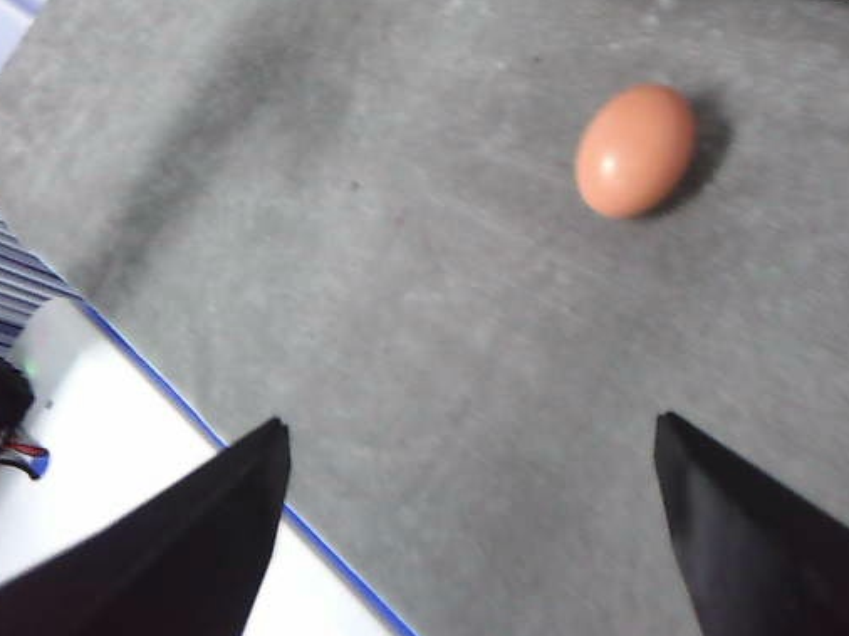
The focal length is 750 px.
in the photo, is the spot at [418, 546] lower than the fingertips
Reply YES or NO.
YES.
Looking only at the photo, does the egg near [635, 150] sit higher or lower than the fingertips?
Higher.
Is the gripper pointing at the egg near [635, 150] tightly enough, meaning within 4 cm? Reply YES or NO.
NO.
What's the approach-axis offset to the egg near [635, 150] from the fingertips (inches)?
About 7.6 in.
